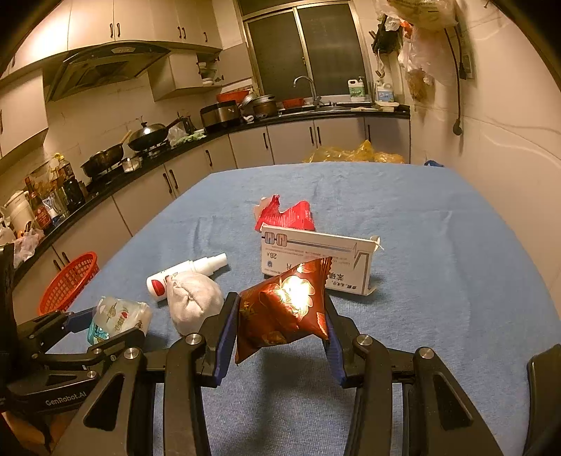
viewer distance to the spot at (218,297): 16.7 cm
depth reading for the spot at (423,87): 64.6 cm
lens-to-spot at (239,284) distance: 22.0 cm
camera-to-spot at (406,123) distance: 108.9 cm
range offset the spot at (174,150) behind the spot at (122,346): 99.3 cm
